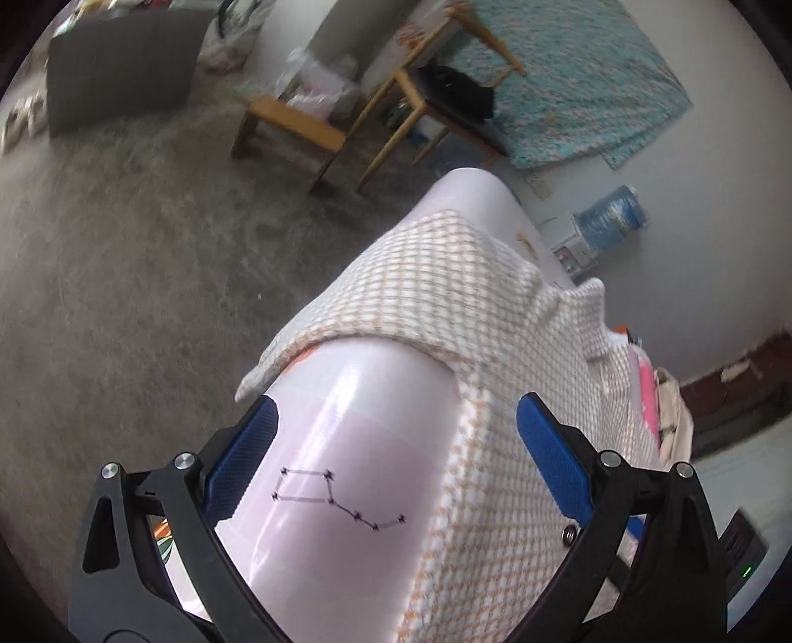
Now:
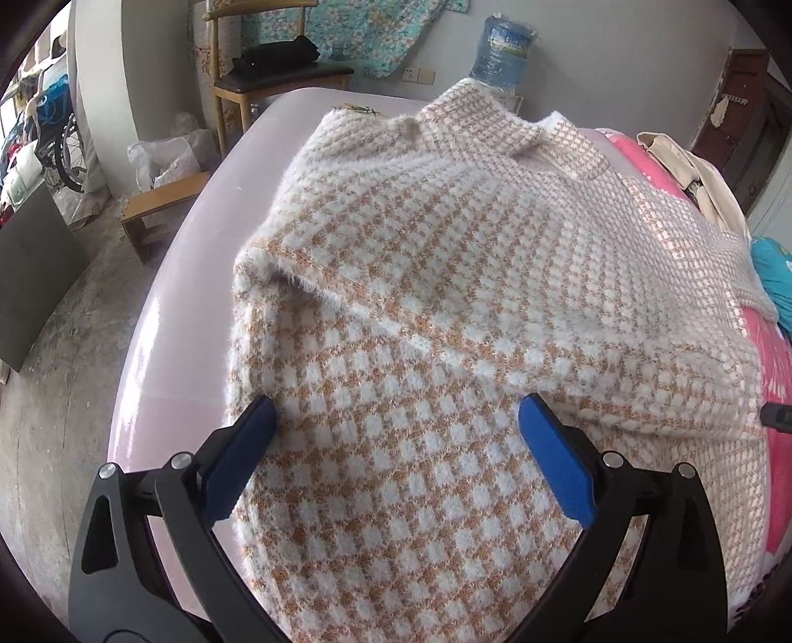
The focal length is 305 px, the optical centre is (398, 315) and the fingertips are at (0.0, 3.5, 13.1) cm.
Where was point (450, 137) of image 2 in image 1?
[569, 327]
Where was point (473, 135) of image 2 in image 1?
[579, 333]
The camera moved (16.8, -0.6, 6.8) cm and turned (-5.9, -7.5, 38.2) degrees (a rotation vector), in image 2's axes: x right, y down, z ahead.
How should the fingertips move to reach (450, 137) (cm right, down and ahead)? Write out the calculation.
In image 1: (569, 327)
Lens distortion: too large to triangulate
Depth ≈ 23.8 cm
Right of the camera ≈ 4.7 cm
Down from the camera ≈ -16.1 cm
From the fingertips = (right, down, depth) − fingertips = (4.7, -16.1, 23.8) − (0.0, 3.5, 13.1) = (4.7, -19.6, 10.7) cm
If I closed now, would that point be between the fingertips? no
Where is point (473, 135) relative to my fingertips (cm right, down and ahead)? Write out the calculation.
In image 1: (579, 333)
Lens distortion: too large to triangulate
Depth ≈ 25.0 cm
Right of the camera ≈ 7.3 cm
Down from the camera ≈ -17.4 cm
From the fingertips = (right, down, depth) − fingertips = (7.3, -17.4, 25.0) − (0.0, 3.5, 13.1) = (7.3, -20.9, 11.9) cm
If I closed now, would that point be between the fingertips? no
